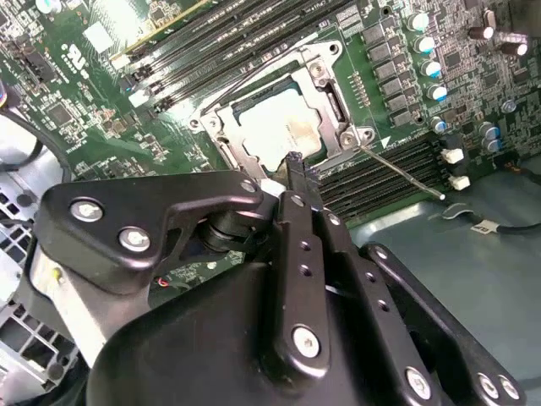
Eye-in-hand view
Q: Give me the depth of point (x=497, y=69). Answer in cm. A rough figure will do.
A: 19
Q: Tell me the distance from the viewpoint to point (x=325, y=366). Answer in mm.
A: 60
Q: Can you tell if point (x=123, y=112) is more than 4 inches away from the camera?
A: yes
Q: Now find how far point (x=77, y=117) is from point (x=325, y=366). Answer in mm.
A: 217
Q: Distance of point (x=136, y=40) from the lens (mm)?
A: 187
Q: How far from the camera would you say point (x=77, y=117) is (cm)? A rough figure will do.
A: 21
